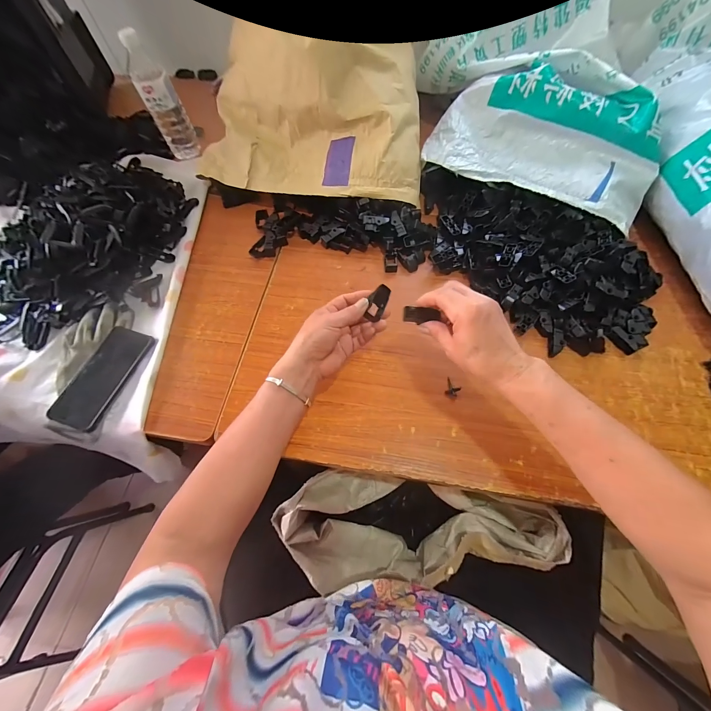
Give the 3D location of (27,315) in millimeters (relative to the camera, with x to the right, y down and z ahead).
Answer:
(-536, -66, 499)

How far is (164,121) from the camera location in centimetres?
66.1

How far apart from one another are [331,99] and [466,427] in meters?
0.58

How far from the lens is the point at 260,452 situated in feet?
1.10

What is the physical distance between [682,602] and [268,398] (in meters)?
0.40

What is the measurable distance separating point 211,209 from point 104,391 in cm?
40.6

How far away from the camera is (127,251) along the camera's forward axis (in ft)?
1.78

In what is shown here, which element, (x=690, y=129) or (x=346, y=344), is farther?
(x=690, y=129)

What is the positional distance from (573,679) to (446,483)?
0.20 meters

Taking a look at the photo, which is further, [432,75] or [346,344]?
[432,75]

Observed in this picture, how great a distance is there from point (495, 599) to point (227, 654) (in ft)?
1.47

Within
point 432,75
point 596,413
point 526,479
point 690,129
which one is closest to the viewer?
point 596,413

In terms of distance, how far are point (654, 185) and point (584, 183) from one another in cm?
13.2

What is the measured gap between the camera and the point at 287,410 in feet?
1.18

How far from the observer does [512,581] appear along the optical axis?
1.586 feet

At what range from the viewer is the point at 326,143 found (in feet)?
1.91

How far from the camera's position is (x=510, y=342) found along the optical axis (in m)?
0.31

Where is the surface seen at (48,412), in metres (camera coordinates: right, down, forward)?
(-0.442, 0.083, 0.441)

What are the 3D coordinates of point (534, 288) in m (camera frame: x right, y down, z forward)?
(0.288, -0.108, 0.492)

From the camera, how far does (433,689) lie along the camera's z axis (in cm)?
22.6

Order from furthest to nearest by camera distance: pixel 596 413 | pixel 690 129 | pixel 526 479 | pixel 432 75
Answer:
pixel 432 75
pixel 690 129
pixel 526 479
pixel 596 413

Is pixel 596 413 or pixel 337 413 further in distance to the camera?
pixel 337 413

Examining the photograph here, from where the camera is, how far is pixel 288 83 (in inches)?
20.97
